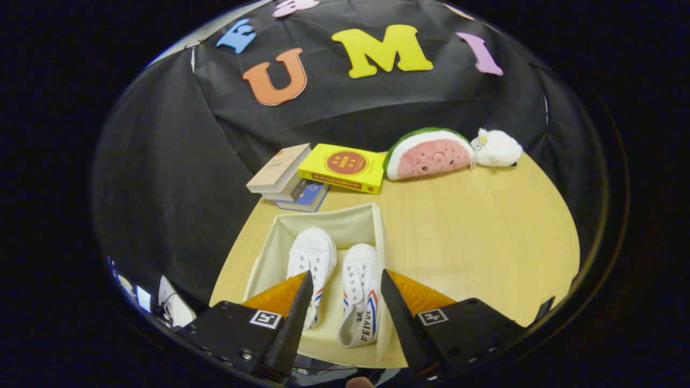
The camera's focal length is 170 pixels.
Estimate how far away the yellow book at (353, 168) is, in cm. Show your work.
Physical span ≈ 26.5 cm
Edge pixels: (304, 159), (383, 175)
Span in the image = √((383 - 304)² + (175 - 159)²) = 81 px
Depth = focal length · physical span / span in the image = 170 · 26.5 / 81 = 55.6 cm
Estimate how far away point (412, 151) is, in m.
0.460
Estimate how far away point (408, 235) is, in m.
0.379
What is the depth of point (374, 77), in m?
0.545
